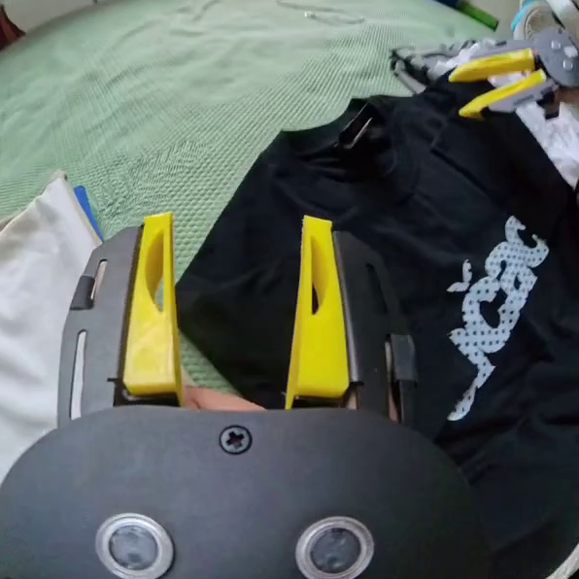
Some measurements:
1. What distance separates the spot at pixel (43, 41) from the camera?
I'd say 419 mm.
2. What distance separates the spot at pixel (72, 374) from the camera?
I'd say 59 mm.
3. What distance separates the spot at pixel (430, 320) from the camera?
I'd say 288 mm.
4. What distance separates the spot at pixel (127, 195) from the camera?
I'd say 277 mm.
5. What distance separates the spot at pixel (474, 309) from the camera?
I'd say 296 mm.
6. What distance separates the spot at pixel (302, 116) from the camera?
I'd say 347 mm.
